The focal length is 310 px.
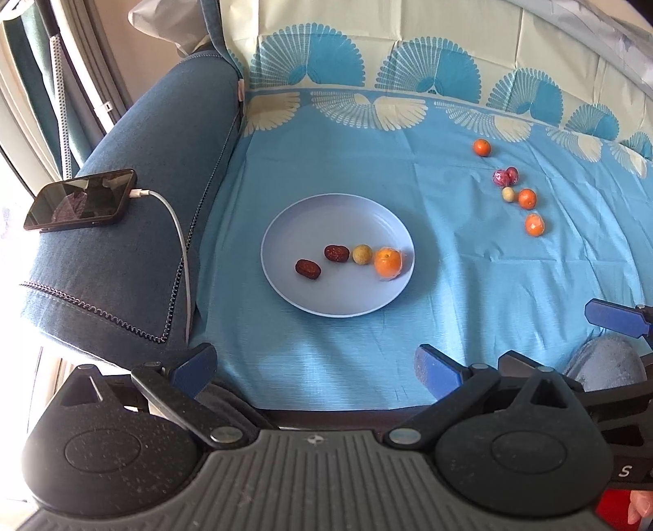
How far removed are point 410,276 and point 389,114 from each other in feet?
1.427

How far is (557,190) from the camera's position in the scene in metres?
0.473

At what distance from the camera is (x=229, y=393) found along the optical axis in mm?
307

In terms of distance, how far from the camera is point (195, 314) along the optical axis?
34.8 cm

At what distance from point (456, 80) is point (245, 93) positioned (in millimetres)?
507

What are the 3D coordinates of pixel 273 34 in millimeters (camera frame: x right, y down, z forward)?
(-97, -520, 506)

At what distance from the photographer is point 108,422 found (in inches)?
2.12

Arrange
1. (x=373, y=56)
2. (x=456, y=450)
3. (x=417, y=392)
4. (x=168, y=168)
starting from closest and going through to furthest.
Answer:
1. (x=456, y=450)
2. (x=417, y=392)
3. (x=168, y=168)
4. (x=373, y=56)

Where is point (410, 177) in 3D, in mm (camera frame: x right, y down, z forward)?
(161, -168, 496)

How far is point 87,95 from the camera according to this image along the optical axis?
529 millimetres

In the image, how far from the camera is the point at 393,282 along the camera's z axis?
373mm

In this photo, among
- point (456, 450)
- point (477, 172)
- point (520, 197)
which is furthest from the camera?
point (477, 172)

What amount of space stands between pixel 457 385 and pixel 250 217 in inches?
15.55

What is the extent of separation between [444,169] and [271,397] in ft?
1.554

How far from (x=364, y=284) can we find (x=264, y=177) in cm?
25.8

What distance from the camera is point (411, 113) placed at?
60.0 centimetres

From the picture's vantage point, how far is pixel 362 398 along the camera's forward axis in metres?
0.310

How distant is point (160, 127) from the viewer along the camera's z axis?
1.200 ft

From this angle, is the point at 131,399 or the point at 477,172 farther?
the point at 477,172

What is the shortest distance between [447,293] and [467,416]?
0.324 meters

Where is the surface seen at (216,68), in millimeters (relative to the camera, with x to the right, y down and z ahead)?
(-216, -438, 514)

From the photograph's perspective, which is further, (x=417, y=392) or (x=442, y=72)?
(x=442, y=72)
